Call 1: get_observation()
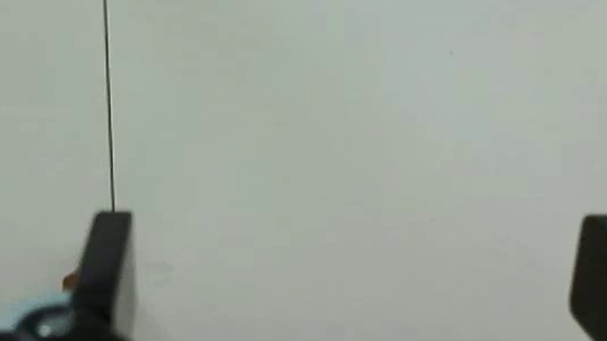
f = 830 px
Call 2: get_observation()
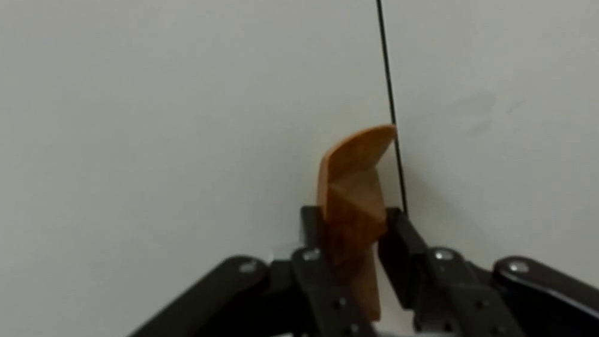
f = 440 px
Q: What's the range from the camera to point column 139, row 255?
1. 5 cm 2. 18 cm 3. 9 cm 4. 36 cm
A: 2
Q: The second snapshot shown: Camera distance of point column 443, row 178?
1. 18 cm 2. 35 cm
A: 1
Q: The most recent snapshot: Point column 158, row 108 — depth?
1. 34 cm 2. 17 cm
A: 2
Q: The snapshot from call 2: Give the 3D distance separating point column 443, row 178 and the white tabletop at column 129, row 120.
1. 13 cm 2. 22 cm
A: 1
